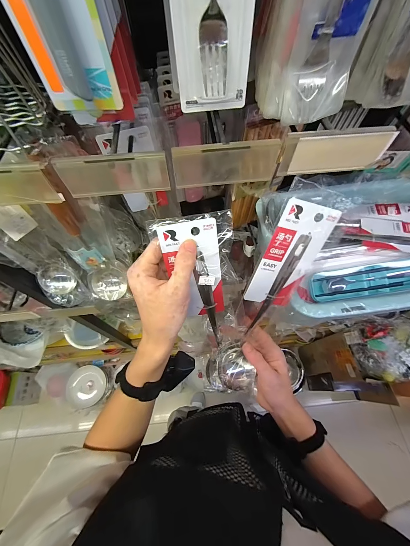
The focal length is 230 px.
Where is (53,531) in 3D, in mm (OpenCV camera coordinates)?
(-116, 197, 173)

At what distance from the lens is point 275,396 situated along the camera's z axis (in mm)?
361

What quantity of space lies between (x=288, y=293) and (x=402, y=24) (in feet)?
0.90

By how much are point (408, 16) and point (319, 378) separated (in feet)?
5.13

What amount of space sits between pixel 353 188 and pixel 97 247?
536 millimetres

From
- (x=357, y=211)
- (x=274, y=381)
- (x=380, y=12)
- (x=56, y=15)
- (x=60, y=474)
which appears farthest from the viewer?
(x=357, y=211)

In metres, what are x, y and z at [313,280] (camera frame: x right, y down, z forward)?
(0.186, 0.012, 0.388)

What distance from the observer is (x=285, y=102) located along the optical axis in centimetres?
21.7

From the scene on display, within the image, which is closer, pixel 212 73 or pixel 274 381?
pixel 212 73

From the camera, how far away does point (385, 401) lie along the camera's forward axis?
1.21 metres

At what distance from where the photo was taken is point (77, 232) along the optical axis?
364 millimetres

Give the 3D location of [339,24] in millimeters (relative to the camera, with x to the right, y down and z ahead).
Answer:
(104, -192, 173)

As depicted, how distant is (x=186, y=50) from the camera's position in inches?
7.50

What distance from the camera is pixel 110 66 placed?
6.76 inches

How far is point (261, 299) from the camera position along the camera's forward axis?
12.84 inches

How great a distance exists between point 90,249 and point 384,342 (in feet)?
3.93

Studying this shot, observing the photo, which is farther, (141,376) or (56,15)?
(141,376)

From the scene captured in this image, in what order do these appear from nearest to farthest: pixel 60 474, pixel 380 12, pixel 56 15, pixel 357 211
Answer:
pixel 56 15
pixel 380 12
pixel 60 474
pixel 357 211

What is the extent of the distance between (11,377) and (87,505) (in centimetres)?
156.8

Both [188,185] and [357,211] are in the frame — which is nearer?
[188,185]

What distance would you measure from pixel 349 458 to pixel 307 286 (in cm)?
176.2

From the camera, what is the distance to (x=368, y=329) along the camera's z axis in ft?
3.39

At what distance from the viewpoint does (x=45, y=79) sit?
0.18 metres
